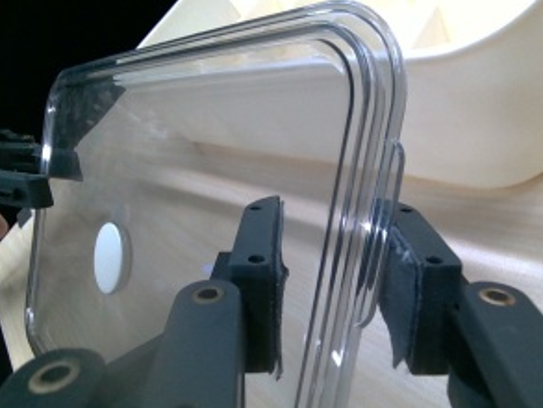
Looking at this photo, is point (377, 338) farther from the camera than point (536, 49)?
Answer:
Yes.
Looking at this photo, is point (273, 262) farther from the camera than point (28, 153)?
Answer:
No.
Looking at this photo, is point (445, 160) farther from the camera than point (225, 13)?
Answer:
No.
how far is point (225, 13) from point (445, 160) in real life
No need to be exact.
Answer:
About 270 millimeters.
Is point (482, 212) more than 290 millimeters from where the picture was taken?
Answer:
No.
